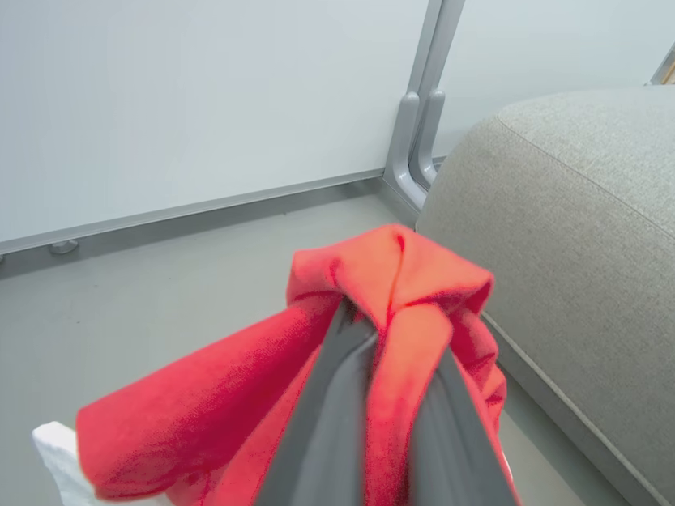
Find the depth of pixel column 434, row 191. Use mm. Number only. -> 544
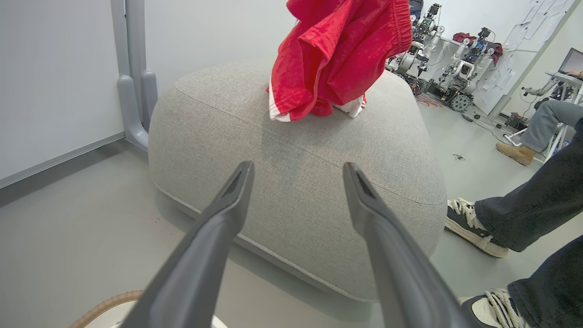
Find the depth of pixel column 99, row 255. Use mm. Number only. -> 416
